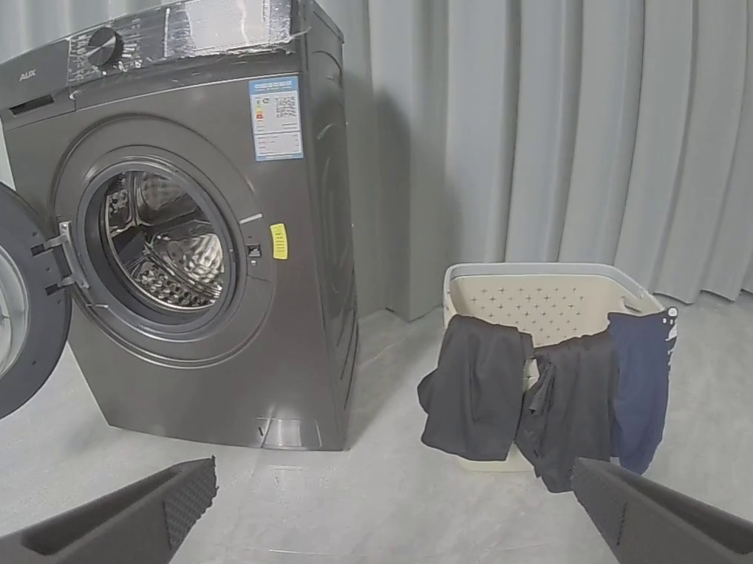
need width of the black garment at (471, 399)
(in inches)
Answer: Around 6.0 inches.
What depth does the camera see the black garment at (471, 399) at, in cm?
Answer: Around 54.2 centimeters.
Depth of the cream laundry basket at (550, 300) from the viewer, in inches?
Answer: Around 31.2 inches.
